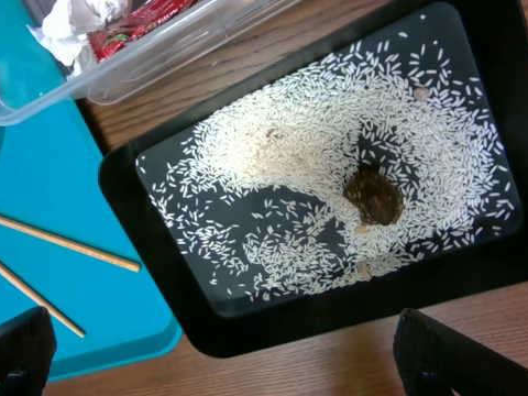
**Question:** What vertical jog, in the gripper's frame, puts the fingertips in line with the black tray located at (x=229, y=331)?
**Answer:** Down: 7 in

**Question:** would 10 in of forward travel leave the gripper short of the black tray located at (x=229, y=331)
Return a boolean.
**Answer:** False

